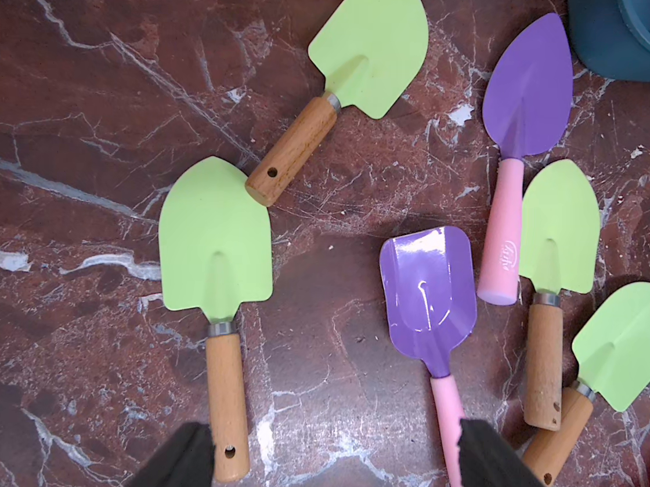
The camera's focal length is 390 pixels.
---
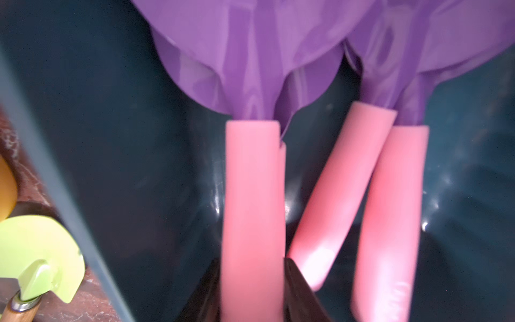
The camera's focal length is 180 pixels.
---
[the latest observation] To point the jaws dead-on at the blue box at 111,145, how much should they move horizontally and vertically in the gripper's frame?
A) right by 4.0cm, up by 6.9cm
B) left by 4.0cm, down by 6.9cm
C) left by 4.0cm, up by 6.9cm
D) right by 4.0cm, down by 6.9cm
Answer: C) left by 4.0cm, up by 6.9cm
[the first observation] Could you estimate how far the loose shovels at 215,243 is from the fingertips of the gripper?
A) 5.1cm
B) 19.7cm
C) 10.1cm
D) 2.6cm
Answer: B) 19.7cm
